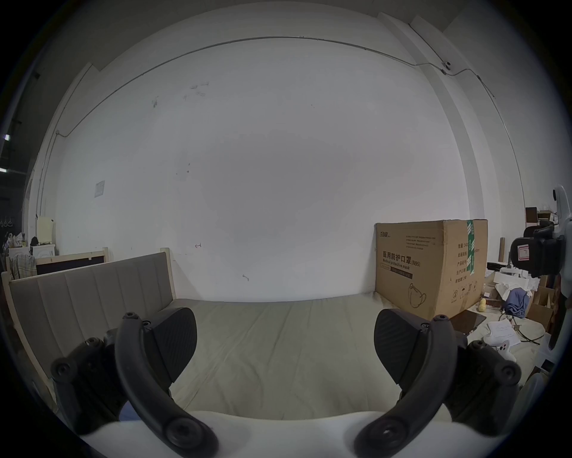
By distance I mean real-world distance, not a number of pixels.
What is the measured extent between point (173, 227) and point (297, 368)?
116.8 centimetres

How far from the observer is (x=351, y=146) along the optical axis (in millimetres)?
1106

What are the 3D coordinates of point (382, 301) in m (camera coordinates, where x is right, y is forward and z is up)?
(0.612, 0.901, -0.453)

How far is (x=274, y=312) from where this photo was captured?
0.91m

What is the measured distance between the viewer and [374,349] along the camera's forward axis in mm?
484

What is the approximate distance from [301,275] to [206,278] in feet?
2.19

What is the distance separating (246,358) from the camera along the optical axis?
49.9 centimetres

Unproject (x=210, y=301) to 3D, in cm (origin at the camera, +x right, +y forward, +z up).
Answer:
(-54.0, 105.7, -50.7)

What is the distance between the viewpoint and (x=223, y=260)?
3.555 ft

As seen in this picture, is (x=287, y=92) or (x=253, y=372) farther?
(x=287, y=92)

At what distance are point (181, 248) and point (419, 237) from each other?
146.6cm

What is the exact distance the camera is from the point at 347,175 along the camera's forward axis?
3.635ft

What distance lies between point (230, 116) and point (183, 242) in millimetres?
1017

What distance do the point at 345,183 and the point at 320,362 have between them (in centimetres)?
105.6

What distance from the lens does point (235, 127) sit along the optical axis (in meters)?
1.08

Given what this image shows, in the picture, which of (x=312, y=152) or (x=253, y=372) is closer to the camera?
(x=253, y=372)

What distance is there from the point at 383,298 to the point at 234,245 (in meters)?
1.06

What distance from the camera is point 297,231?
1101mm

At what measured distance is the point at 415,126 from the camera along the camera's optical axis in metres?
1.11

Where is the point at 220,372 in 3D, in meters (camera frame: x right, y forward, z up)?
(-0.223, 0.410, -0.481)
